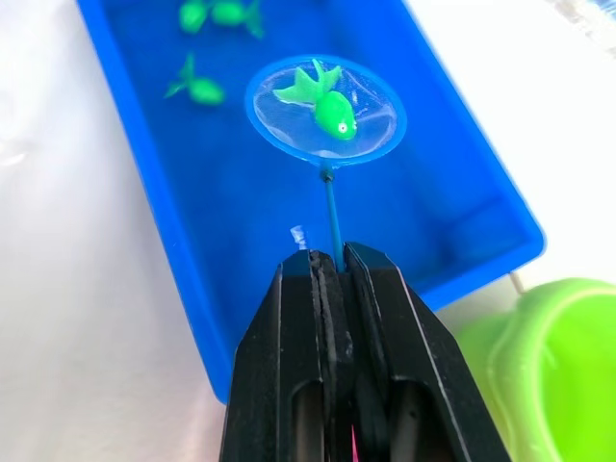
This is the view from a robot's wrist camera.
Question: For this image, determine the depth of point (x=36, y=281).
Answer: approximately 210mm

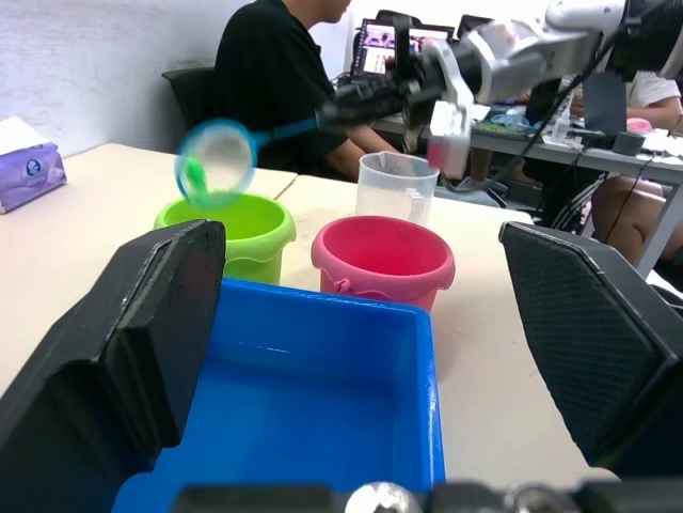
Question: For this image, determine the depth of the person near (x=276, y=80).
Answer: approximately 923mm

